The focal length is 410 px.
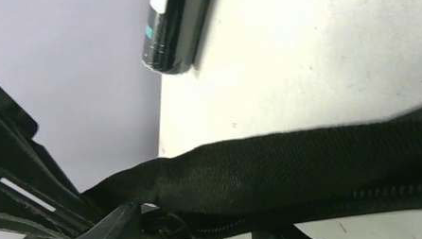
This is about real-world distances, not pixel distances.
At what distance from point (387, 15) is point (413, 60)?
1.38 inches

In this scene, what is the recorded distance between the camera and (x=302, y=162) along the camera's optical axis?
13.3 centimetres

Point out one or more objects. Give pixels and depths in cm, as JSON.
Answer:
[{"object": "black teal-printed tube", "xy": [180, 1], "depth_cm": 47.3}]

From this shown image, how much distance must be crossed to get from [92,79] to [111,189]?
0.542 metres

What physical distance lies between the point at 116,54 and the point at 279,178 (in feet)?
1.968

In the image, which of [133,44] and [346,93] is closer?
[346,93]

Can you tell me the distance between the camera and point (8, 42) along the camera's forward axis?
0.621 m

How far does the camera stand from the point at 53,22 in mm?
636

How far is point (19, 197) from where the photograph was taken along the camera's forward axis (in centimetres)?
16.5

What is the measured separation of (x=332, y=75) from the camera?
0.294 metres

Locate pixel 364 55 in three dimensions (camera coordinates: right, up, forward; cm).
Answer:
(9.7, 4.0, 26.6)

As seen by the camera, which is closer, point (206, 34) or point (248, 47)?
point (248, 47)

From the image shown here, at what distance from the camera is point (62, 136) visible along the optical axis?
2.315 ft

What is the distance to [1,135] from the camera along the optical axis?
6.38 inches

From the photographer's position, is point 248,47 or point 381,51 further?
point 248,47

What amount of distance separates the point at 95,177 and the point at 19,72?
23.1cm

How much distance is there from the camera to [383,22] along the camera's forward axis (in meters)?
0.253

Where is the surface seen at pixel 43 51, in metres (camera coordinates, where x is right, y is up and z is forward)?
(-0.261, 0.105, 0.645)
